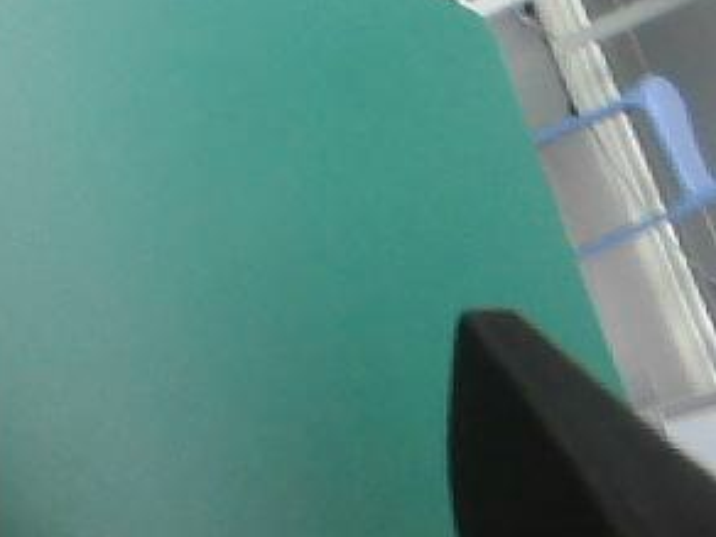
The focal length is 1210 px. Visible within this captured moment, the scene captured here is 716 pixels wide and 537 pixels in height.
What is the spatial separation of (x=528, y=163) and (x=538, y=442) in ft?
2.779

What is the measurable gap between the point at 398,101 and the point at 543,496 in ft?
2.206

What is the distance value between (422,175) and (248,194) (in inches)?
8.15

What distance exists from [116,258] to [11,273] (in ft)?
0.195

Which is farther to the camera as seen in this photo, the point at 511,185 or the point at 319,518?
the point at 511,185

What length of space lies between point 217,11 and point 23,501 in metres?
0.298

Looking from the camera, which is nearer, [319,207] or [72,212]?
[72,212]

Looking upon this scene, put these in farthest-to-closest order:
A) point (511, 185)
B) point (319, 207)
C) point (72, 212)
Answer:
point (511, 185), point (319, 207), point (72, 212)

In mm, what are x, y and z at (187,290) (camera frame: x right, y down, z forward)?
(-69, 10, 496)

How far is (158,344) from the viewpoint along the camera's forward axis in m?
0.468

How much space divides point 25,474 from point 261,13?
32.9cm

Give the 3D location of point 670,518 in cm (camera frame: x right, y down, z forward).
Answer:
(2.0, 1.6, 8.6)

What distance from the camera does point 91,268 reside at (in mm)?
447

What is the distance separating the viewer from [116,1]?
1.716 feet

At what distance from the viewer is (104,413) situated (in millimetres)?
429

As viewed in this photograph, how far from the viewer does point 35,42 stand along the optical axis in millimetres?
462

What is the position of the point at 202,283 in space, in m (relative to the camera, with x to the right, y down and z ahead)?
(-0.065, 0.007, 0.508)

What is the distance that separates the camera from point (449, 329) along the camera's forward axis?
2.308ft

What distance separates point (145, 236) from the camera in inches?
19.08

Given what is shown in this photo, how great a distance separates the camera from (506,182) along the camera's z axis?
2.863 feet

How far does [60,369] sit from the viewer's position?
1.365ft

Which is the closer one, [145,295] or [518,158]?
[145,295]

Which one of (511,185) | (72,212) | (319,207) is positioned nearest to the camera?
(72,212)
